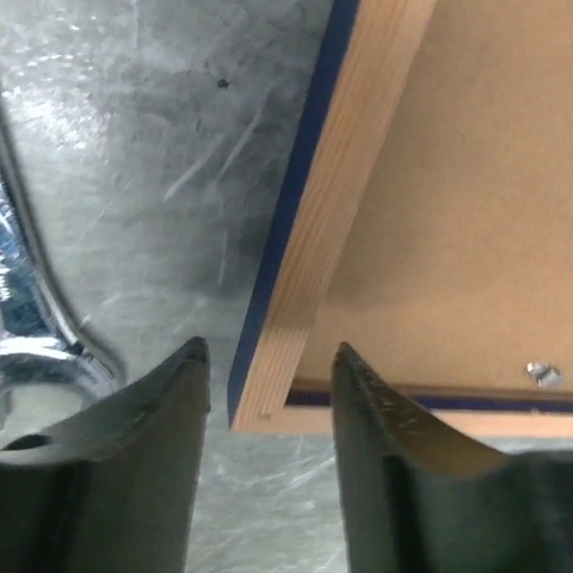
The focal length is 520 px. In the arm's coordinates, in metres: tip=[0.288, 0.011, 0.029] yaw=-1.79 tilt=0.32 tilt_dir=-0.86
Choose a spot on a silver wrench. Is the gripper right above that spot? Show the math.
Silver wrench: pixel (31, 349)
Spot straight below the gripper: (268, 338)
Gap right in the image ≈ -0.072 m
Gap up in the image ≈ -0.007 m
Image right, in the arm's axes = (cos(yaw), sin(yaw)) = (cos(-1.79), sin(-1.79)) = (-0.217, -0.976)
Image up, in the arm's axes = (-sin(yaw), cos(yaw)) = (0.976, -0.217)
Move = gap right × image right + gap up × image up = -0.072 × (-0.217, -0.976) + (-0.007) × (0.976, -0.217) = (0.009, 0.072) m
Goal = tip + move = (0.288, 0.011) + (0.009, 0.072) = (0.297, 0.083) m
Distance to move = √(0.009² + 0.072²) = 0.073 m
Lined up (within 0.02 m)? 0.073 ≥ 0.02, so no
